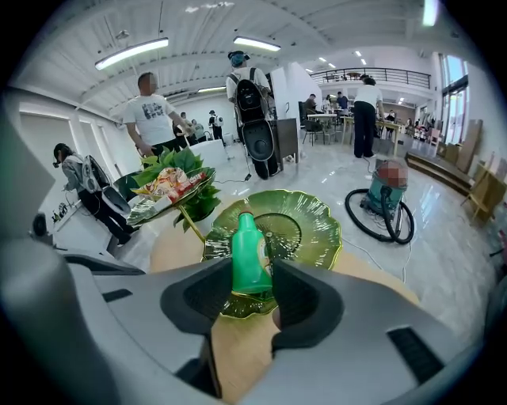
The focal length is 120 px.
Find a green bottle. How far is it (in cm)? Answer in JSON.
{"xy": [251, 252], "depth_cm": 10.9}
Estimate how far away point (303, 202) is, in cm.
21.1
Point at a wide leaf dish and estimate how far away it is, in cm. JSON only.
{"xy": [321, 230], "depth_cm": 15.9}
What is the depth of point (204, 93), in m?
3.757
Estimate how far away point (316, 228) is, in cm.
16.7
